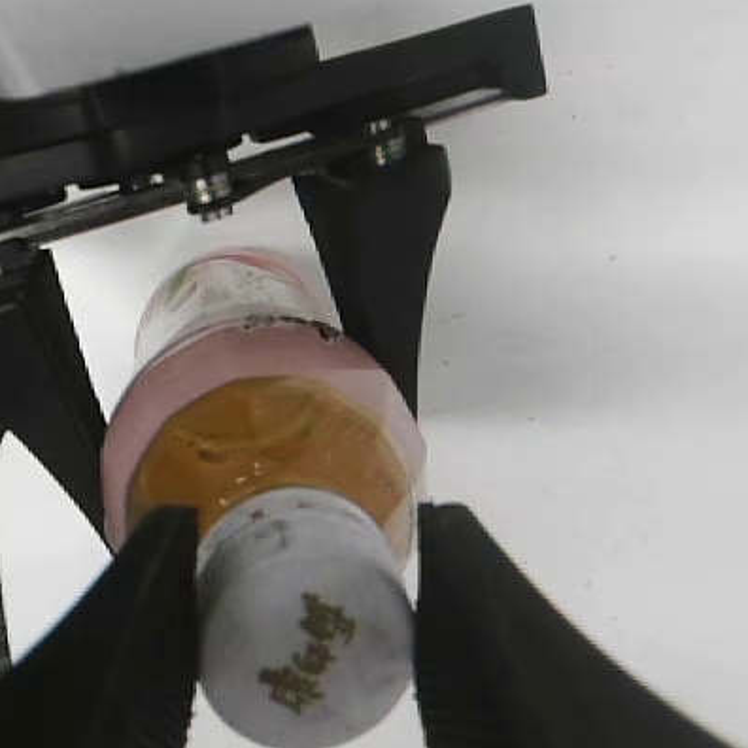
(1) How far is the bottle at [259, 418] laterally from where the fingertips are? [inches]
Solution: 0.3 inches left
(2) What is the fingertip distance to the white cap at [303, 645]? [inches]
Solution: ~0.4 inches
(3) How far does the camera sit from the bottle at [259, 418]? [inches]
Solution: ~6.0 inches
